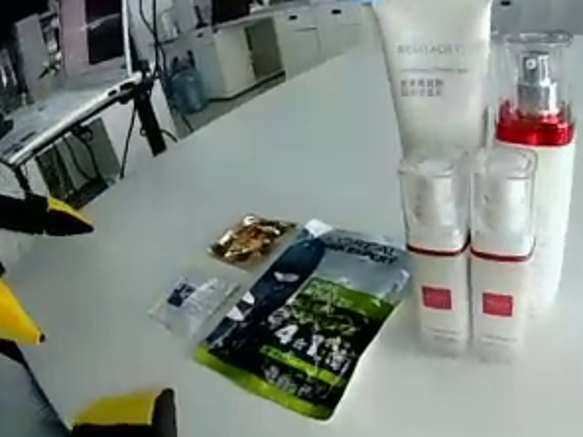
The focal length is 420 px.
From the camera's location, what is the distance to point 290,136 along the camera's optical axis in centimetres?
57.3

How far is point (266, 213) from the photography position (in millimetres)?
413

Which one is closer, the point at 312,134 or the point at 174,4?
the point at 312,134

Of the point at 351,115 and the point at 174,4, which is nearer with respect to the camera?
the point at 351,115

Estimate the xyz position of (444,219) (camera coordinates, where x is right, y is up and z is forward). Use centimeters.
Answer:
(6.4, -0.1, 16.7)

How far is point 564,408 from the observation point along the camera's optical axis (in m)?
0.16

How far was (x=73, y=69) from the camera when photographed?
2.473 feet

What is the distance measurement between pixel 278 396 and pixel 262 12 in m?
3.42

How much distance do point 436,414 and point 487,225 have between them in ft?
0.35

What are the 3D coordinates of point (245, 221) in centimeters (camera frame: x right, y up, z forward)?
(-4.6, -0.3, 41.0)

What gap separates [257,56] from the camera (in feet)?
12.09

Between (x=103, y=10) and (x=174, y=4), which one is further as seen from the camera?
(x=174, y=4)

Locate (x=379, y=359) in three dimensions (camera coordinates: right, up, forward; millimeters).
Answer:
(48, -84, 231)

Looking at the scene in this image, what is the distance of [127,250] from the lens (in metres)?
0.43

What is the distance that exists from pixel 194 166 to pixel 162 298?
27.9cm

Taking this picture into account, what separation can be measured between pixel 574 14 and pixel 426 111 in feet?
3.57

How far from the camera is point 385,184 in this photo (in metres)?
0.40

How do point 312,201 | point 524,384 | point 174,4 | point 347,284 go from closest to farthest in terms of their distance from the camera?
point 524,384 → point 347,284 → point 312,201 → point 174,4

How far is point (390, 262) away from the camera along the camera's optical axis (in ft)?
0.97

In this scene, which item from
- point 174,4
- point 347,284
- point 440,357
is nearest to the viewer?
point 440,357

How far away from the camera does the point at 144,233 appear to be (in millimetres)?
454

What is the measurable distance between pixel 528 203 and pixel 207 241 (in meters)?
0.31

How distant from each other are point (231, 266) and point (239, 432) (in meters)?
0.16
